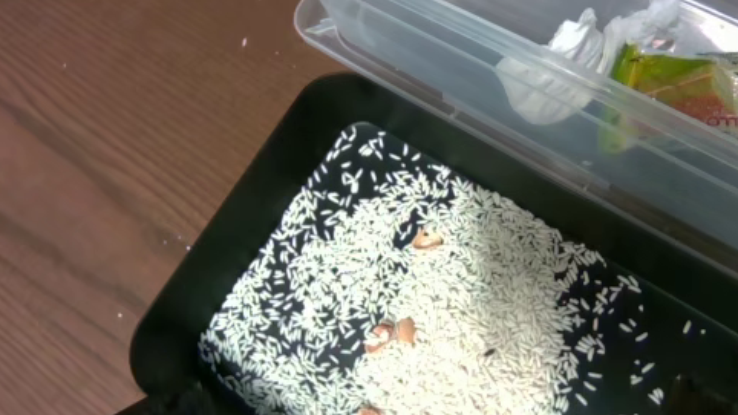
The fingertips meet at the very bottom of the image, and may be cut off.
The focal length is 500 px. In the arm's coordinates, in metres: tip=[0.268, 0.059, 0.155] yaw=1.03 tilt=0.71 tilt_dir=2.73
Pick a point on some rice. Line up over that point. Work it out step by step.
Rice: at (461, 319)
Spot straight below the gripper: (467, 373)
Gap right in the image ≈ -0.002 m
Gap up in the image ≈ 0.027 m
Image right, in the arm's axes = (cos(yaw), sin(yaw)) = (cos(1.03), sin(1.03)) = (0.515, 0.857)
Image up, in the arm's axes = (-sin(yaw), cos(yaw)) = (-0.857, 0.515)
Move = gap right * image right + gap up * image up = -0.002 * (0.515, 0.857) + 0.027 * (-0.857, 0.515) = (-0.024, 0.012) m
New position = tip + move = (0.268, 0.059) + (-0.024, 0.012) = (0.244, 0.071) m
Length of the move = sqrt((-0.024)^2 + 0.012^2) = 0.027 m
Lined up to begin with (within 0.02 m)? 0.027 >= 0.02, so no
